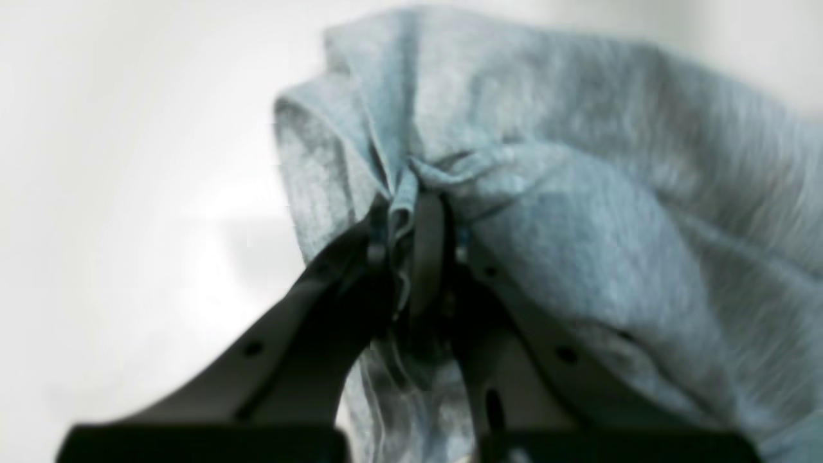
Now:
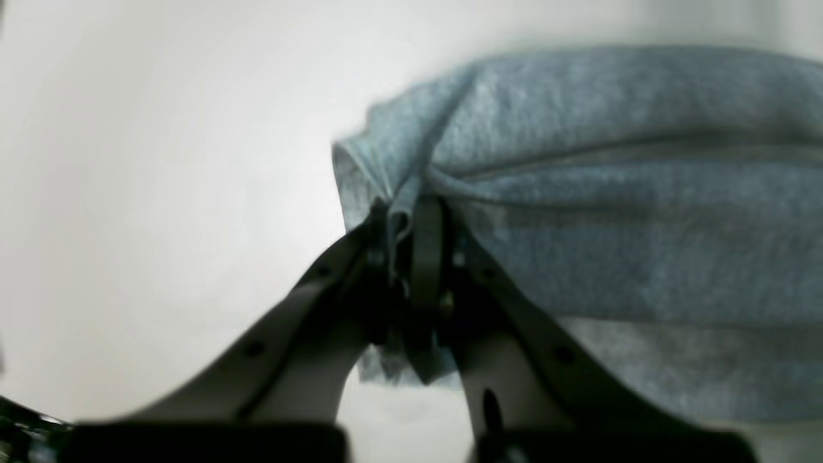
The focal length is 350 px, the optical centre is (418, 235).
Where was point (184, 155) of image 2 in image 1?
out of view
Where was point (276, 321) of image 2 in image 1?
on the gripper
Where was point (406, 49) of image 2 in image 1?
out of view
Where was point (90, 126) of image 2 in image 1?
out of view
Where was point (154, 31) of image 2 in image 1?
out of view
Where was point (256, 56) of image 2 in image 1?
out of view
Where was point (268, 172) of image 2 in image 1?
out of view
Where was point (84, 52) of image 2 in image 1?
out of view
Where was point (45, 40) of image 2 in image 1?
out of view
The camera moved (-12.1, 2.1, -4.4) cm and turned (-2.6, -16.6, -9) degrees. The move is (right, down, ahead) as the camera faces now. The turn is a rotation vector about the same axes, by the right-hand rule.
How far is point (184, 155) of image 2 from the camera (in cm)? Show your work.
Same point in image 1: out of view, so can't triangulate
Depth by eye ≈ 18.3 cm
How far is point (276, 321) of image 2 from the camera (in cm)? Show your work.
Same point in image 1: it moves with the camera, so can't triangulate
Depth by eye ≈ 7.0 cm
